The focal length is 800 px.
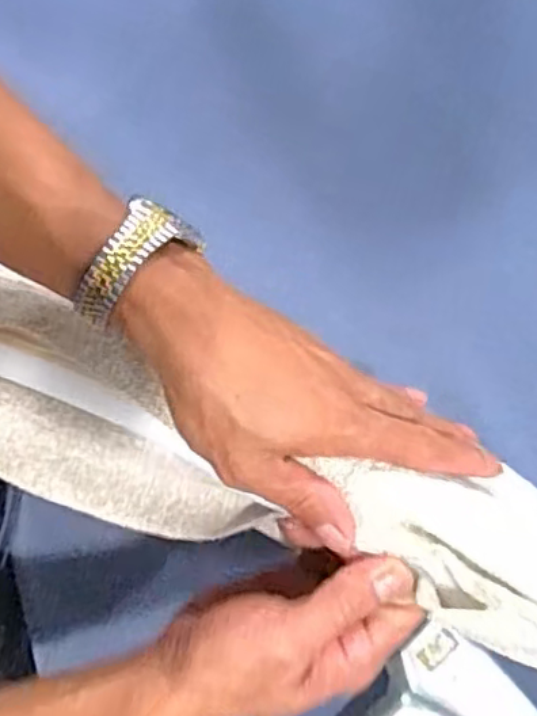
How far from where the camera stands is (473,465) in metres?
0.377

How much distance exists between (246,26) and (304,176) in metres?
0.152

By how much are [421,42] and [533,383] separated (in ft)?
0.947

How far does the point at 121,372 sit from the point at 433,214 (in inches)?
12.54

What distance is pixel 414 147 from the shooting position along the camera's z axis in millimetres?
612

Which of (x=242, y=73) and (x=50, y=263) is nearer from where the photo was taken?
(x=50, y=263)

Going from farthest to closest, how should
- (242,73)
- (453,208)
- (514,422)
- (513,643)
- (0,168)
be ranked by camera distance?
1. (242,73)
2. (453,208)
3. (514,422)
4. (513,643)
5. (0,168)

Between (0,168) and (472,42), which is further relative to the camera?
(472,42)

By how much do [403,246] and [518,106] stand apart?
0.145 m

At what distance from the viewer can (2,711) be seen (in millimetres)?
356

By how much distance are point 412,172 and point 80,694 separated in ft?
1.397

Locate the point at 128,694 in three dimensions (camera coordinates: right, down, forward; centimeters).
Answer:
(-5.9, 14.3, 35.7)

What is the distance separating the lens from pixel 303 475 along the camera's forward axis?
0.358 meters

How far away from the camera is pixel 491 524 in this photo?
37.5 centimetres

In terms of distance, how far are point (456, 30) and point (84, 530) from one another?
18.74 inches

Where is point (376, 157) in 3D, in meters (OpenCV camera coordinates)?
(0.085, -0.158, 0.616)

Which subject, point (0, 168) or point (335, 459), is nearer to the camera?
point (0, 168)

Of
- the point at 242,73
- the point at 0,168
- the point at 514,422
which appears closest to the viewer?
the point at 0,168

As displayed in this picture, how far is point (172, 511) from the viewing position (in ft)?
1.338

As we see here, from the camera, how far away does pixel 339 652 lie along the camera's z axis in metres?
0.352

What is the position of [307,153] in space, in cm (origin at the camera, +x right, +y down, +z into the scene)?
(3.1, -16.4, 63.0)

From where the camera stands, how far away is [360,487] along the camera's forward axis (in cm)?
36.3

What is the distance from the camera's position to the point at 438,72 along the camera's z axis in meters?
0.618
